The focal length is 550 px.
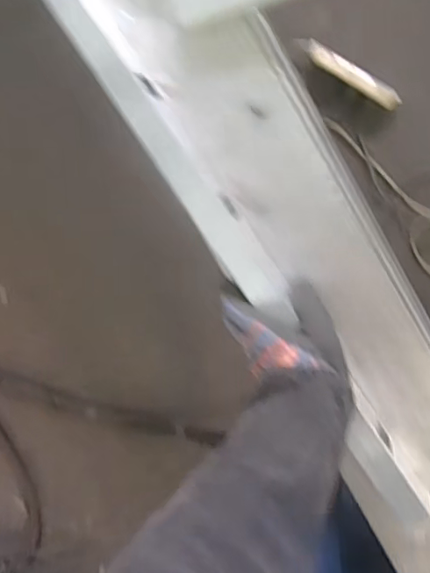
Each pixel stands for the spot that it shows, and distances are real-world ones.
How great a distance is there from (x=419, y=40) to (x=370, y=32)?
3.94 inches

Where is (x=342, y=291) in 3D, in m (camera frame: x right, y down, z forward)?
(0.127, 0.004, 0.546)

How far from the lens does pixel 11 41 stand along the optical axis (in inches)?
46.40

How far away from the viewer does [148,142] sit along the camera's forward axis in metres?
0.499

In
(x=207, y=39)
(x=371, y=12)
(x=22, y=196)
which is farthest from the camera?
(x=22, y=196)

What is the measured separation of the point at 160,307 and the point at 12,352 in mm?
437

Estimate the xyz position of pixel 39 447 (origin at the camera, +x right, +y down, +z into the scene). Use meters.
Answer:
(-0.443, 0.395, 1.567)

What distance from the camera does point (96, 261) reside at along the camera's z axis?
4.404ft

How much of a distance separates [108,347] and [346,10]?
946 mm

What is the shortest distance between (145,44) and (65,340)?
1.038 metres

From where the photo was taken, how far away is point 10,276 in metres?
1.406

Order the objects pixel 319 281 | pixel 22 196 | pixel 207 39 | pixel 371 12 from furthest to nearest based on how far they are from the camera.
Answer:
pixel 22 196 > pixel 371 12 > pixel 319 281 > pixel 207 39

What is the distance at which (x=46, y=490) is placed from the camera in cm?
157.9

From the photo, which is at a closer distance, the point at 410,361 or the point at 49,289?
the point at 410,361

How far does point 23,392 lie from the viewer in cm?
151.9

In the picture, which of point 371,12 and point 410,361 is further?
point 371,12

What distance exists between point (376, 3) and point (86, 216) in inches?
31.13

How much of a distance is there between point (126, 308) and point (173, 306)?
13.1cm

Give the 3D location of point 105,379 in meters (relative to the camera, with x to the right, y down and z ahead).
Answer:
(-0.263, 0.217, 1.459)

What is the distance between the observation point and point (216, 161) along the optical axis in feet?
1.735

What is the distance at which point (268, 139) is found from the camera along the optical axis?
515 millimetres

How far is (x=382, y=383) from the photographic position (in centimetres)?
56.8
